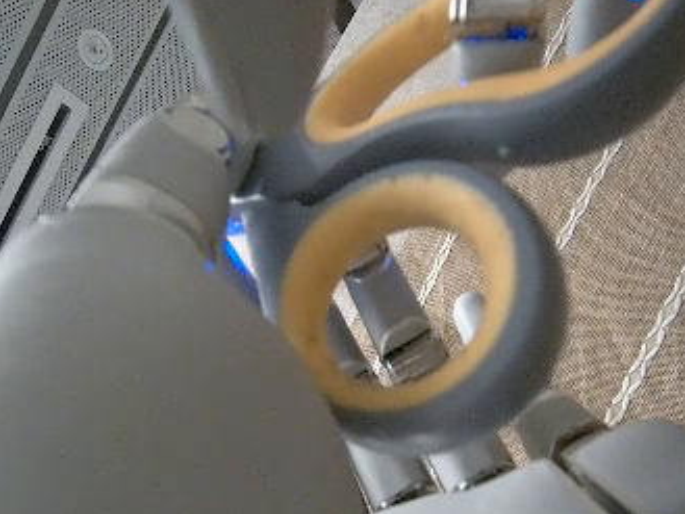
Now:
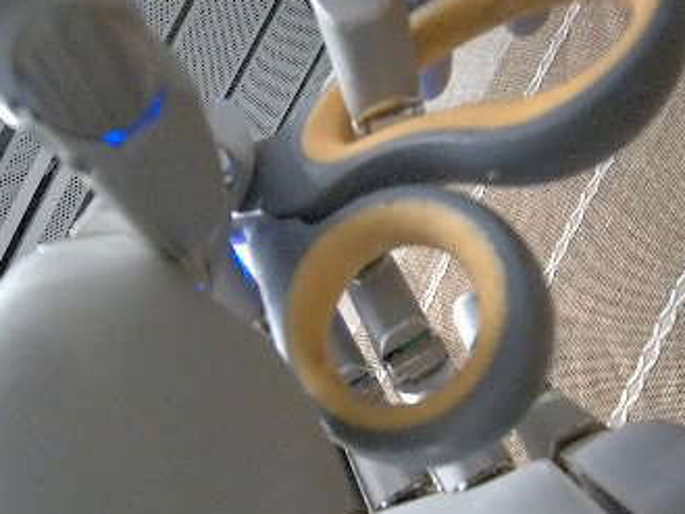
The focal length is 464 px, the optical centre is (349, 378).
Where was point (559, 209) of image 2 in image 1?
[565, 193]
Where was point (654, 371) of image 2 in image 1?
[656, 358]
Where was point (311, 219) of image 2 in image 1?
moved
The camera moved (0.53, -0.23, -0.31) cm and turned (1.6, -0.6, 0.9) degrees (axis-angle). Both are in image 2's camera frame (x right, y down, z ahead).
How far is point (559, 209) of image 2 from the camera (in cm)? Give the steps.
Match in image 1: (565, 193)
Lens distortion: small, but non-square pixels can throw off triangulation
Depth ≈ 46.9 cm
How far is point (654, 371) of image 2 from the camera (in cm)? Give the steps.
Match in image 1: (656, 358)
Lens distortion: small
Corrected for the turn = (656, 358) rotated by (-1.6, 0.6, -0.9) degrees = (662, 366)
Disparity in x = 662 - 654 = 8 px, too small to triangulate
Depth ≈ 40.1 cm
